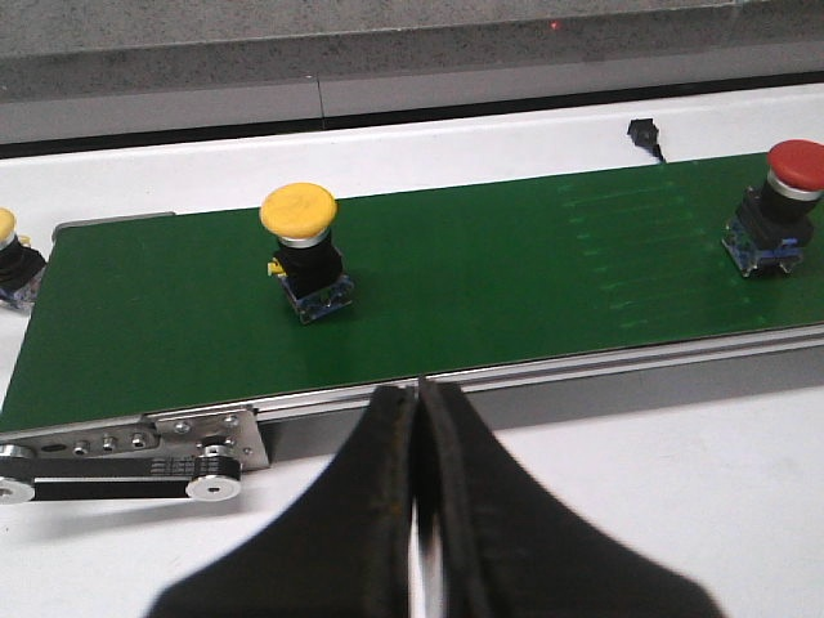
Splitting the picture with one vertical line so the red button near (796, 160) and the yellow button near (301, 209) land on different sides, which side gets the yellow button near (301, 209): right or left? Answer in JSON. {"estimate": "left"}
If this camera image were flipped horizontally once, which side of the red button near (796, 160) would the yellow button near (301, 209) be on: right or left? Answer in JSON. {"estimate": "right"}
